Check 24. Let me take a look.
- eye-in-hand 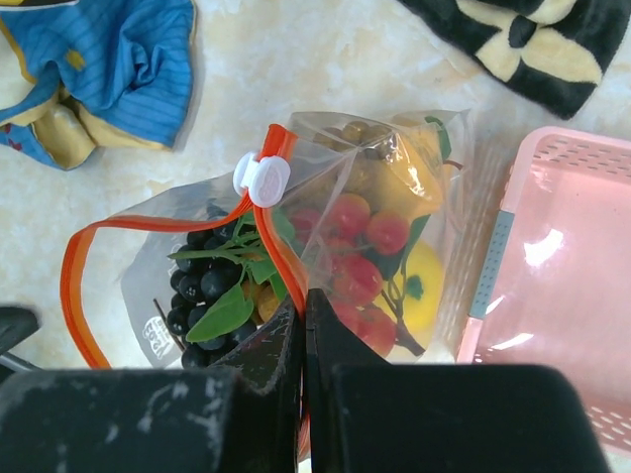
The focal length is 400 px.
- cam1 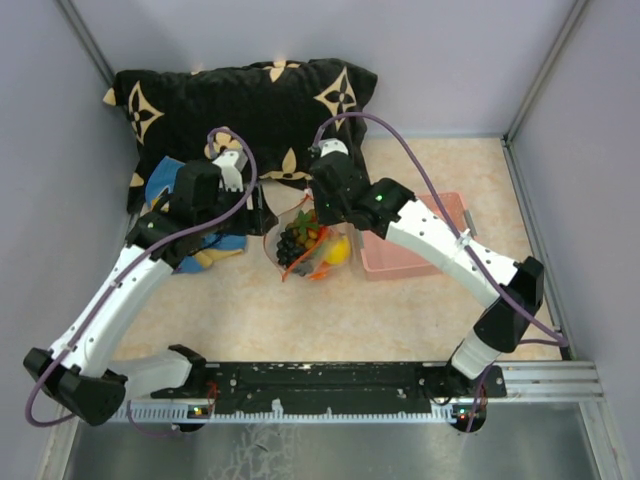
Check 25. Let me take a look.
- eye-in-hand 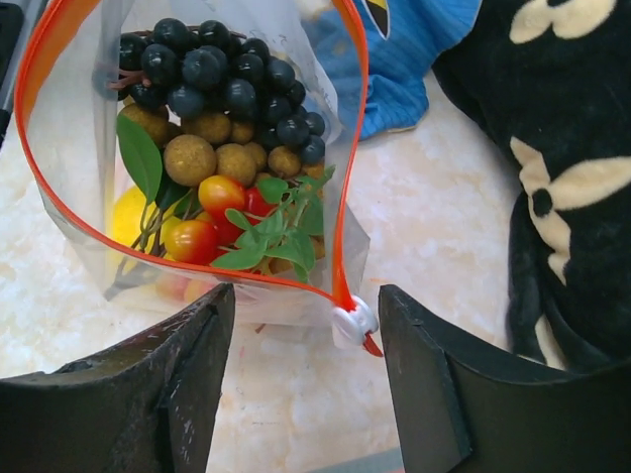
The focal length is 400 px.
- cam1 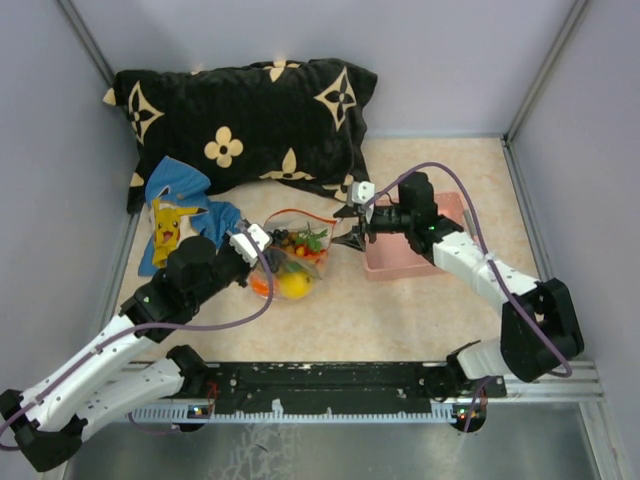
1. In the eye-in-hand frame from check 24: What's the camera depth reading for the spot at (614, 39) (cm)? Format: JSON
{"value_cm": 32.9}
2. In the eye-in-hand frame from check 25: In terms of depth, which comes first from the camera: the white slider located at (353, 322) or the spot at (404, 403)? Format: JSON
{"value": "spot at (404, 403)"}
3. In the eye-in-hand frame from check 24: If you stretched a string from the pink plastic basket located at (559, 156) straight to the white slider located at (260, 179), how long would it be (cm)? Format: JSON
{"value_cm": 29.3}
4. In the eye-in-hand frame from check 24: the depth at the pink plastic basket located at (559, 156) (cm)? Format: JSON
{"value_cm": 31.2}
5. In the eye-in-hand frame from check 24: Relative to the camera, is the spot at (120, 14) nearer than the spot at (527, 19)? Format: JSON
{"value": false}
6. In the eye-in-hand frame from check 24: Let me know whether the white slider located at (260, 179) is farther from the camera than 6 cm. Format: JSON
{"value": true}
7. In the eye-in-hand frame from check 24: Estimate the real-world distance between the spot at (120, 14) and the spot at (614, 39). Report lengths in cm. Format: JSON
{"value_cm": 45.1}
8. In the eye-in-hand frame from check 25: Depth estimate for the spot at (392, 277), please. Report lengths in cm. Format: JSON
{"value_cm": 38.1}
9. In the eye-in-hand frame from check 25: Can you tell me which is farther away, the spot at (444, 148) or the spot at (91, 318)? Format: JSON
{"value": "spot at (444, 148)"}
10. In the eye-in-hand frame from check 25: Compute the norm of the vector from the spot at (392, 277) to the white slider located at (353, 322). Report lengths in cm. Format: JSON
{"value_cm": 24.3}
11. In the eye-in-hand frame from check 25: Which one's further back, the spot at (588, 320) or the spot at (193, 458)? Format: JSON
{"value": "spot at (588, 320)"}
